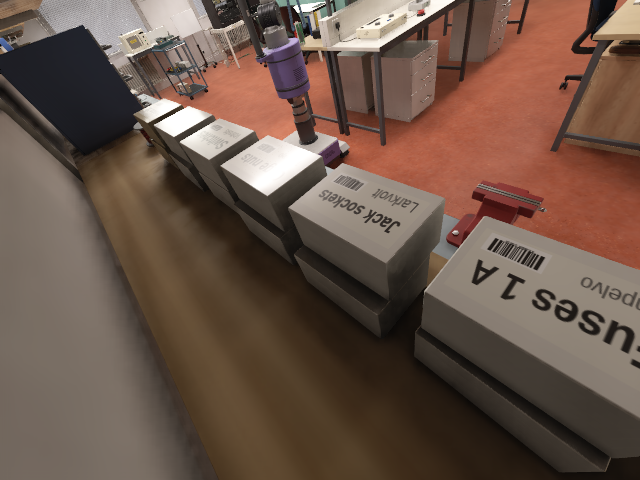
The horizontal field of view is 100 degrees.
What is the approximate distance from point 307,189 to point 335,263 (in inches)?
2.86

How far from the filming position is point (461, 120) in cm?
264.3

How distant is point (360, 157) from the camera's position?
264.5cm

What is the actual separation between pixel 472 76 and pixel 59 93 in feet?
12.73

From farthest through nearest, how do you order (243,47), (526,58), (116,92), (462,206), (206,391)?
(243,47)
(526,58)
(462,206)
(116,92)
(206,391)

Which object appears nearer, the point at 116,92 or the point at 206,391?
the point at 206,391

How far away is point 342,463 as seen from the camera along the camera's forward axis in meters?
0.16

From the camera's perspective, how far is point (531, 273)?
0.12 metres

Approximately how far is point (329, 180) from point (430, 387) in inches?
6.12

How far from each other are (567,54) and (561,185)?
230.6 centimetres

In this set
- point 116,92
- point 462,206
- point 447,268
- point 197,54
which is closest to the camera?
point 447,268

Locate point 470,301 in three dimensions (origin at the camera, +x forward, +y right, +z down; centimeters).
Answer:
(11.8, 6.6, 2.7)

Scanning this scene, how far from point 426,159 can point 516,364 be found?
2548mm

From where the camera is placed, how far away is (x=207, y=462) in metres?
0.20

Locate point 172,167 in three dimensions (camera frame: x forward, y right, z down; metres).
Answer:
(0.476, -0.262, -0.129)

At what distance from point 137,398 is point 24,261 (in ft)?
0.43

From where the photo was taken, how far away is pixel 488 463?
0.471 ft

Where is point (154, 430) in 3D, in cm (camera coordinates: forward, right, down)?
(17.7, -10.9, 12.6)

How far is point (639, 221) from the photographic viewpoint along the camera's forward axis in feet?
5.10

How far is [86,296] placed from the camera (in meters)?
0.23

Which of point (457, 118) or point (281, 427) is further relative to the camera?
point (457, 118)

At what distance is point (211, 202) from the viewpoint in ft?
1.22

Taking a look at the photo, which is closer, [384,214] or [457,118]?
[384,214]
